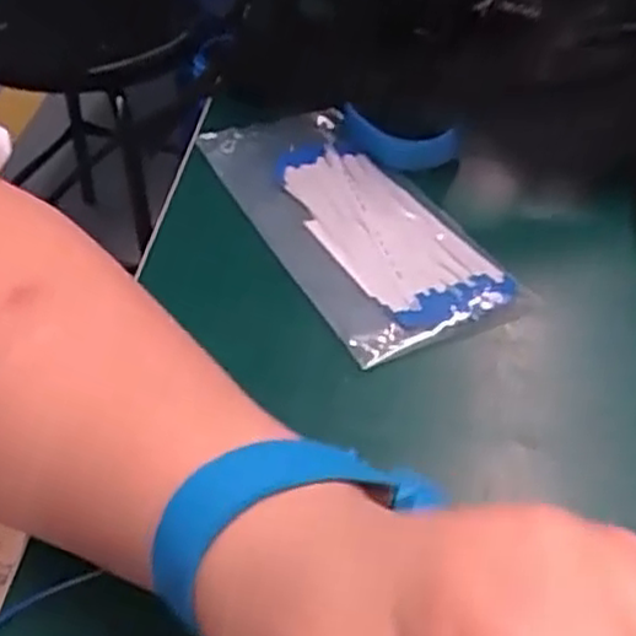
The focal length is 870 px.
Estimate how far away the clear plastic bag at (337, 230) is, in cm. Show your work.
Opposite edges: (197, 136), (525, 309)
Real size ≈ 16.2 cm
Apparent size = √((525 - 197)² + (309 - 136)²) = 371 px
Distance = focal length · real size / apparent size = 870 · 16.2 / 371 = 38.0 cm
